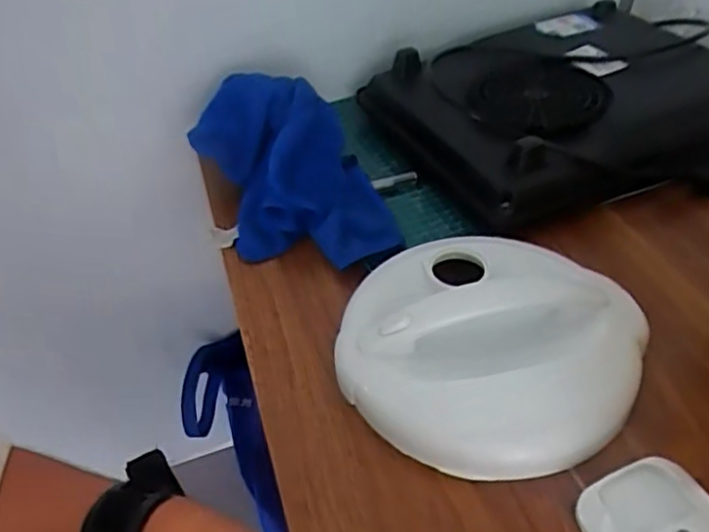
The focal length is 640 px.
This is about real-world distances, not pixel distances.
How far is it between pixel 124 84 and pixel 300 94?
16.0 cm

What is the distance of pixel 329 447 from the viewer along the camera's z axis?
418 mm

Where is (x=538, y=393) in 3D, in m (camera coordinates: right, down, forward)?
(0.112, 0.078, 0.399)

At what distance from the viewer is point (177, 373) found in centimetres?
101.8

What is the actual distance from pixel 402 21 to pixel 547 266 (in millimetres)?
314

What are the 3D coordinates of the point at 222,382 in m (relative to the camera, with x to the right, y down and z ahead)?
(-0.212, 0.187, 1.011)

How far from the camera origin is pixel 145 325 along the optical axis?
97.9 centimetres

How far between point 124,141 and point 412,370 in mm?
430

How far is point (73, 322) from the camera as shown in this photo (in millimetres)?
956

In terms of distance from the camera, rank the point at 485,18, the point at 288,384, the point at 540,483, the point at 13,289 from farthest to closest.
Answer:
1. the point at 13,289
2. the point at 485,18
3. the point at 288,384
4. the point at 540,483

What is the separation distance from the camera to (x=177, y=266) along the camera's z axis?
0.93 metres

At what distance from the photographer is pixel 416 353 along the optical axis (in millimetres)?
436

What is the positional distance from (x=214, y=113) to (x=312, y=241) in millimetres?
185

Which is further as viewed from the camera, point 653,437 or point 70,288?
point 70,288

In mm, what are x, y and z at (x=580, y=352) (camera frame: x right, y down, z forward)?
(145, 55, 421)

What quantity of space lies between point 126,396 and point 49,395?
123 mm

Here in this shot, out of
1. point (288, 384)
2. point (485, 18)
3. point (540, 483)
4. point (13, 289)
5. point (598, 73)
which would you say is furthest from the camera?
point (13, 289)

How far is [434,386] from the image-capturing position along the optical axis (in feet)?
1.34

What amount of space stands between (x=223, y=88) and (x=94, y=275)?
396 millimetres

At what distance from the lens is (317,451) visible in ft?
1.37

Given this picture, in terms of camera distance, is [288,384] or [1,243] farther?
[1,243]

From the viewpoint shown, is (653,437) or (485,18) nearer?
(653,437)

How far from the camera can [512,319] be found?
1.416 feet
